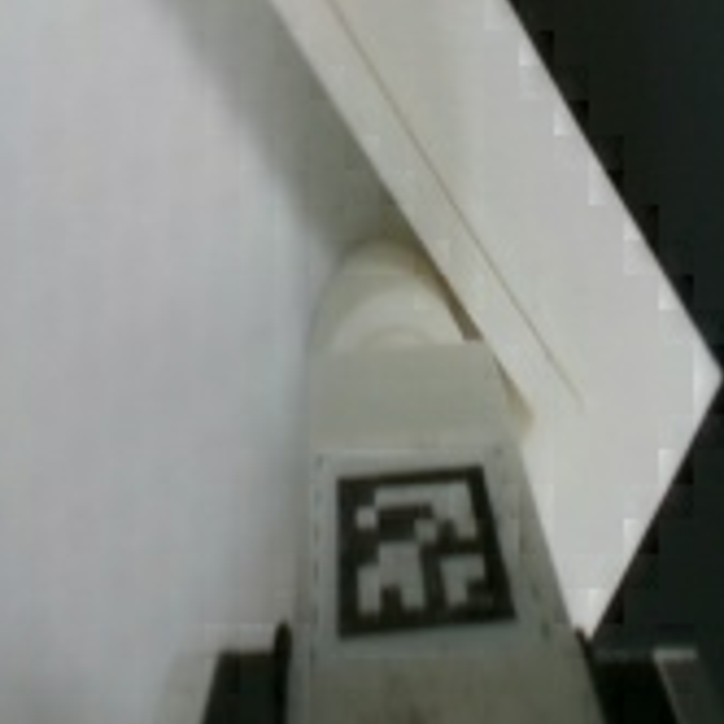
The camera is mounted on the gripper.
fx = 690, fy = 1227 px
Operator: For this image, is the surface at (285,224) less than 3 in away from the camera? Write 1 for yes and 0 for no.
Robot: 0
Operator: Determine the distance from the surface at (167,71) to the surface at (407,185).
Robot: 2.1 in.
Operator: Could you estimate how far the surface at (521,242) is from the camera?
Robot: 4.9 in.
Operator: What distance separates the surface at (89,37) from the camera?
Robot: 5.5 in.
